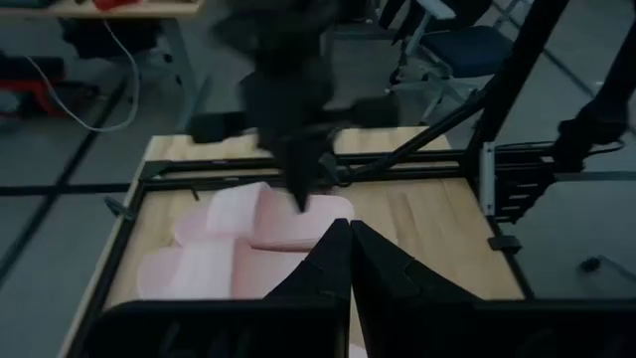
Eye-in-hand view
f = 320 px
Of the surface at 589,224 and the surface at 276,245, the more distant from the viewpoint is the surface at 589,224.
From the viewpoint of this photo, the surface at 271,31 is 244 mm away.
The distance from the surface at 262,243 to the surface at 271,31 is 274 mm.
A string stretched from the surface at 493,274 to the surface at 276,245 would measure 422 mm.
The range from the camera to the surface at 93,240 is 1678 mm.
